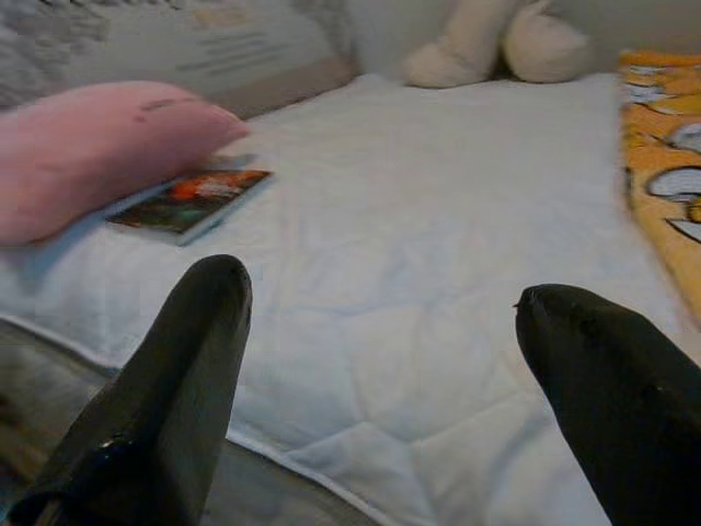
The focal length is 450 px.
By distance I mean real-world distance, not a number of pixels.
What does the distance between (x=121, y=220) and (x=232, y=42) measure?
2.041ft

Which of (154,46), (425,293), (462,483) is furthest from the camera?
(154,46)

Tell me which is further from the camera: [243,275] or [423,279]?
[423,279]

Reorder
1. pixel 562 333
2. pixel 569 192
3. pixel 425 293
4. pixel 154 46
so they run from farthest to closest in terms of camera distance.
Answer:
pixel 154 46 > pixel 569 192 > pixel 425 293 > pixel 562 333

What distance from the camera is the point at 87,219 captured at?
58.3 centimetres

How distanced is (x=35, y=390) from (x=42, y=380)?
4.3 cm

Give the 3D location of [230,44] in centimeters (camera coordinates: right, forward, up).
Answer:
(-26.6, 100.1, 48.7)

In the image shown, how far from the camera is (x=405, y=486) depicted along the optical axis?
0.944 feet

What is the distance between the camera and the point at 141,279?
1.534 feet

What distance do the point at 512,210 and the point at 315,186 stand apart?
0.265 m

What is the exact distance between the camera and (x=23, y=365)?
54.4 centimetres

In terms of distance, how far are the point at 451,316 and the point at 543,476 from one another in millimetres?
130

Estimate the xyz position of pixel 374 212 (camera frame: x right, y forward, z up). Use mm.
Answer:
(30, 537, 58)

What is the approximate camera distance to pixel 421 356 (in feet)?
1.086

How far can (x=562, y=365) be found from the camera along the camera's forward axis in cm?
8.6

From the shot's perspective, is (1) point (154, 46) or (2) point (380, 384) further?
(1) point (154, 46)

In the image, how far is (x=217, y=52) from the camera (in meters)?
0.967

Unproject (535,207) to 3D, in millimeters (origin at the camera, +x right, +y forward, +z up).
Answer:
(210, 502, 60)

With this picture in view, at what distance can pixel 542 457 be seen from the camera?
268mm

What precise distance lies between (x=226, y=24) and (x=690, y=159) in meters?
0.919

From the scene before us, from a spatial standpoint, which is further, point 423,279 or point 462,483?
point 423,279

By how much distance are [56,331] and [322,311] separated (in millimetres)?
308

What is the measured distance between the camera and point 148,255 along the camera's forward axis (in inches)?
19.70
